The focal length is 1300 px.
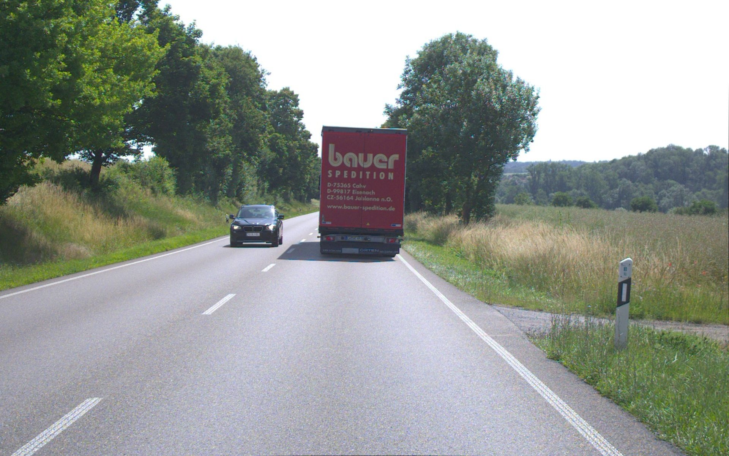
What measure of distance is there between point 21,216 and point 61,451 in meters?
31.7

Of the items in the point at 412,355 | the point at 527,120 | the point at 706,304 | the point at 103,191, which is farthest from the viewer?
the point at 527,120

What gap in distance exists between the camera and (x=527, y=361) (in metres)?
13.0

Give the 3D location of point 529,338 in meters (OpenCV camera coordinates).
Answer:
(2.01, 1.37, 15.62)

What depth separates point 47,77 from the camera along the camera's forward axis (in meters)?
27.9

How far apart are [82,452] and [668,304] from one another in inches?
596

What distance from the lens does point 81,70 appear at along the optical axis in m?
31.0

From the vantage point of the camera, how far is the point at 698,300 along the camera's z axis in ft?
71.4

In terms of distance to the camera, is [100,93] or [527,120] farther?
[527,120]

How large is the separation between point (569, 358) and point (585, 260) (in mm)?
12639

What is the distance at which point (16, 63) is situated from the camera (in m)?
28.2

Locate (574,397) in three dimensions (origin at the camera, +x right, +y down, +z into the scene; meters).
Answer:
(1.73, 1.41, 10.62)

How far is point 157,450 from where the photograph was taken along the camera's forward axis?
26.9 ft

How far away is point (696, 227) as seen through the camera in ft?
99.1

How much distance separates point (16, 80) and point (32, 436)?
20.6 metres

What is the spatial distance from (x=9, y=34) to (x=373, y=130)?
1130 centimetres

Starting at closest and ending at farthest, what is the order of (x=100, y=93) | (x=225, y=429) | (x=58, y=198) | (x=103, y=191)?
(x=225, y=429) < (x=100, y=93) < (x=58, y=198) < (x=103, y=191)

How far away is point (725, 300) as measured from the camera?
71.7 ft

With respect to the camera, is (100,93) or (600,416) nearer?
(600,416)

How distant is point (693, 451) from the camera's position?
319 inches

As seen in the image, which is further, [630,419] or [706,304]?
[706,304]

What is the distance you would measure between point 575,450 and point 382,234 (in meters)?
33.4

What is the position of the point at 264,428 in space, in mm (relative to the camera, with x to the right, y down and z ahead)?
(-669, 1399, 8947)
